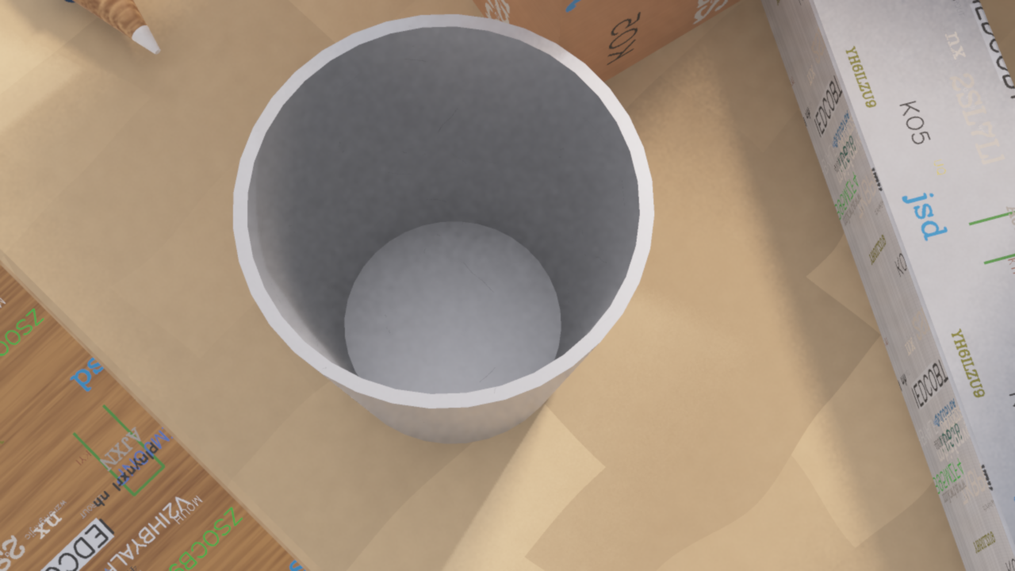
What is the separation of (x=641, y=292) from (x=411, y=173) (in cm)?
7.1

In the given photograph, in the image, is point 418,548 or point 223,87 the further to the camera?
point 223,87

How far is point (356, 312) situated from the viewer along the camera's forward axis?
1.453ft

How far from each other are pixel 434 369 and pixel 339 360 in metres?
0.032

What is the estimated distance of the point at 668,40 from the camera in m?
0.469

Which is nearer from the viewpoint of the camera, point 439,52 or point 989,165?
point 439,52

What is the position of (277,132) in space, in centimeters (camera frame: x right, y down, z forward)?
(-5.0, -3.3, 36.9)

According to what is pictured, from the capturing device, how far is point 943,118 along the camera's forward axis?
1.385 feet

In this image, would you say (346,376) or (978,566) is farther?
(978,566)

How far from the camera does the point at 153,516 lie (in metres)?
1.314

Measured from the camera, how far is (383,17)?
474 millimetres

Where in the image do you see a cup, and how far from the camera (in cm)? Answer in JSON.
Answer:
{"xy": [444, 220], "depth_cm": 45.0}

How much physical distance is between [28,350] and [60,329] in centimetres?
3.0

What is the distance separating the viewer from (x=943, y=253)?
41.1 cm

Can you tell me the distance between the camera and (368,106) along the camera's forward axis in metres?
0.393

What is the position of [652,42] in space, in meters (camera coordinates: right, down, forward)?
(0.039, -0.066, 0.463)

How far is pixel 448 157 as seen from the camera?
0.422 m

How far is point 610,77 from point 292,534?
0.493 feet
